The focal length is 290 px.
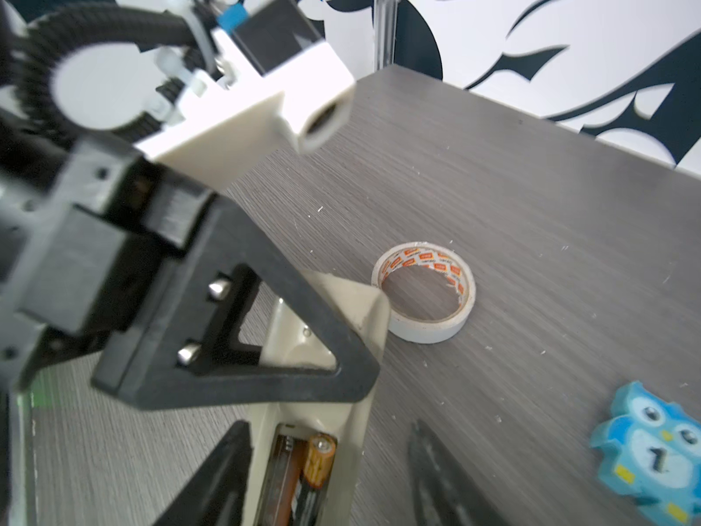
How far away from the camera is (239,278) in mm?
99

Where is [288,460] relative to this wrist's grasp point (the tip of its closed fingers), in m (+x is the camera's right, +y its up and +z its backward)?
(-0.016, -0.017, -0.014)

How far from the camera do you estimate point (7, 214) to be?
0.09 m

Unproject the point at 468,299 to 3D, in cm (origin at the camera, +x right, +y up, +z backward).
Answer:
(10.0, -3.0, -26.0)

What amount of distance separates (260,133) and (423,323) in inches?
7.38

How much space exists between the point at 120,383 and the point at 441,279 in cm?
27.3

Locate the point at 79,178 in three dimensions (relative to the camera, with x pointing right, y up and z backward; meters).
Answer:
(-0.067, 0.020, -0.068)

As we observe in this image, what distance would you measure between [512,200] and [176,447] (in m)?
0.42

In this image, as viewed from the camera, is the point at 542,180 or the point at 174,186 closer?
the point at 174,186

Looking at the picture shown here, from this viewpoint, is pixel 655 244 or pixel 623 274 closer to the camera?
pixel 623 274

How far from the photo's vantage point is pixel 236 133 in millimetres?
111

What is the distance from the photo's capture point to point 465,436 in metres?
0.22

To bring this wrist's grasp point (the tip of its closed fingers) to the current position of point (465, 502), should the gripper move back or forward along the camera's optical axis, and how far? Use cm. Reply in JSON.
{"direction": "back", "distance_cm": 3.1}

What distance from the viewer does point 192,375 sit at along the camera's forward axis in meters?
0.09

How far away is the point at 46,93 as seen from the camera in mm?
86

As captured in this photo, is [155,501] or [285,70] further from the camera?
[155,501]

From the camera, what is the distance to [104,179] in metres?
0.07

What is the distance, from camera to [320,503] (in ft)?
0.35

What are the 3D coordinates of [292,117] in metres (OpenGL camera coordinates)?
(-0.023, 0.053, -0.115)

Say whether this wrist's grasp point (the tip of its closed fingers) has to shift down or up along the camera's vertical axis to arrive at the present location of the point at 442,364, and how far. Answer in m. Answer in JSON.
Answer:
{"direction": "down", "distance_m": 0.028}

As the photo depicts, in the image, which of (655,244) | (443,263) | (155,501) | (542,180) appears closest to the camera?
(155,501)

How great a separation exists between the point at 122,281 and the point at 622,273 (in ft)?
1.29

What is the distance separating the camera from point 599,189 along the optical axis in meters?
0.38

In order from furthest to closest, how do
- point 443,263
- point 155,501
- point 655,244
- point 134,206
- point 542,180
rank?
1. point 542,180
2. point 655,244
3. point 443,263
4. point 155,501
5. point 134,206

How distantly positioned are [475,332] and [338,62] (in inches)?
9.12

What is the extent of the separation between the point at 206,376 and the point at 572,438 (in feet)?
0.83

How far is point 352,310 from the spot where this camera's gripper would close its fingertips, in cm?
4.2
